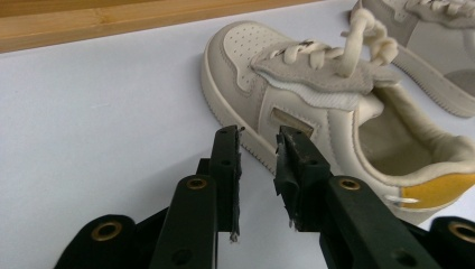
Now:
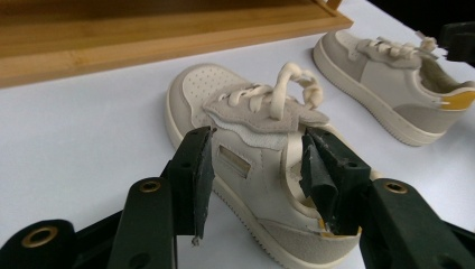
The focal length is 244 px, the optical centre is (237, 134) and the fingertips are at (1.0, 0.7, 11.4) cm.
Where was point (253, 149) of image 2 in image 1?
[318, 110]
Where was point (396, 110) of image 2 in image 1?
[447, 77]
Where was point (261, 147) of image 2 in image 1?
[328, 107]
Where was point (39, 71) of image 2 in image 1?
[66, 29]
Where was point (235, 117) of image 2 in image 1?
[294, 75]
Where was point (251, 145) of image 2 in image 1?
[315, 105]
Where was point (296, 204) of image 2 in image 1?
[372, 171]
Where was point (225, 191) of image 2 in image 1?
[271, 154]
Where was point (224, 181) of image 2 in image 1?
[273, 145]
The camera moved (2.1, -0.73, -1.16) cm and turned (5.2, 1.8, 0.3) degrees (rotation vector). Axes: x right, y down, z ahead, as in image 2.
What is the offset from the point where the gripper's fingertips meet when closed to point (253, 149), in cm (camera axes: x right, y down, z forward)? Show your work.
Match in image 1: (318, 110)
Lens distortion: small
Without the rotation = (318, 110) rotated by (-5.2, -1.8, -0.3) degrees = (309, 132)
Parallax in x = 309 - 253 = 56 px
Pixels from centre = 309 - 237 = 72 px
Depth = (focal length * move right - pixels from centre * move ahead) / parallax = (244 * 2.1 - 72 * (-1.16)) / 56 = (512.4 - (-83.52)) / 56 = 595.92 / 56 = 10.6 cm
Right of the camera = (x - centre x) * depth / focal length = (253 - 237) * 10.6 / 244 = 0.7 cm
Down from the camera = (y - centre y) * depth / focal length = (149 - 134) * 10.6 / 244 = 0.7 cm
Offset = (right, down, depth) - fingertips = (0.7, 0.7, 10.6) - (1.0, 0.7, 11.4) = (-0.3, 0.0, -0.8) cm
Would the fingertips close on that exact spot? yes
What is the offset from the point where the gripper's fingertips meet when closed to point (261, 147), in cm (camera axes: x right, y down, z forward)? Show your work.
Match in image 1: (328, 107)
Lens distortion: small
Without the rotation = (328, 107) rotated by (-5.2, -1.8, -0.3) degrees = (319, 129)
Parallax in x = 319 - 261 = 58 px
Pixels from centre = 319 - 237 = 82 px
Depth = (focal length * move right - pixels from centre * move ahead) / parallax = (244 * 2.1 - 82 * (-1.16)) / 58 = (512.4 - (-95.12)) / 58 = 607.52 / 58 = 10.5 cm
Right of the camera = (x - centre x) * depth / focal length = (261 - 237) * 10.5 / 244 = 1.0 cm
Down from the camera = (y - centre y) * depth / focal length = (147 - 134) * 10.5 / 244 = 0.6 cm
Offset = (right, down, depth) - fingertips = (1.0, 0.6, 10.5) - (1.0, 0.7, 11.4) = (0.0, -0.1, -0.9) cm
Would the fingertips close on that exact spot? yes
